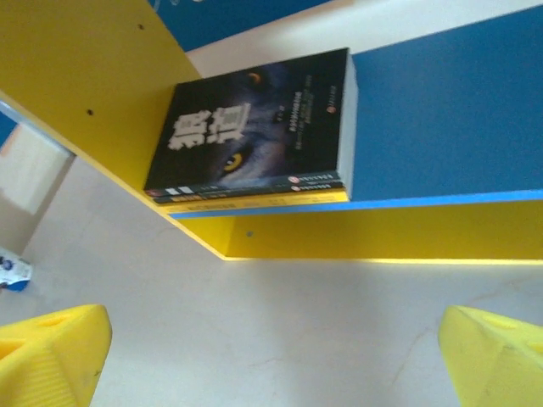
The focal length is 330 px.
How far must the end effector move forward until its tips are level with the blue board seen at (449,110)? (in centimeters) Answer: 22.0 cm
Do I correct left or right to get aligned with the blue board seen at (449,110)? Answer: Right
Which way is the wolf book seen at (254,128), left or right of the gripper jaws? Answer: Left
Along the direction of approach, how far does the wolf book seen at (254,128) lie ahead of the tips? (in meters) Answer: 0.250 m
